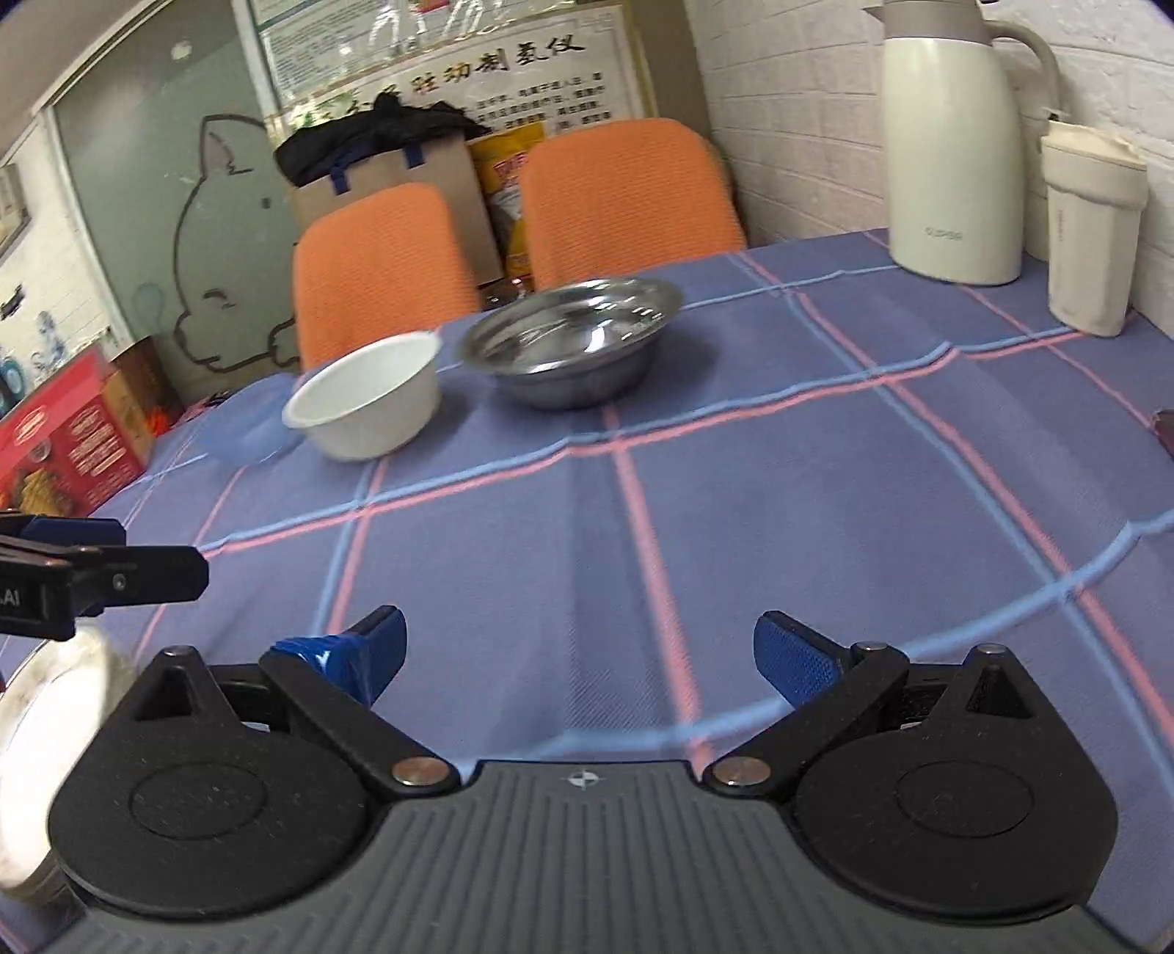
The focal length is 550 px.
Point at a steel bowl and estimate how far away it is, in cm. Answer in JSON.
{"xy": [605, 319], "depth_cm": 35.7}
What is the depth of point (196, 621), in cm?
25.0
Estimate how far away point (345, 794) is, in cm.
4.8
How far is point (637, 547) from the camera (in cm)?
22.5
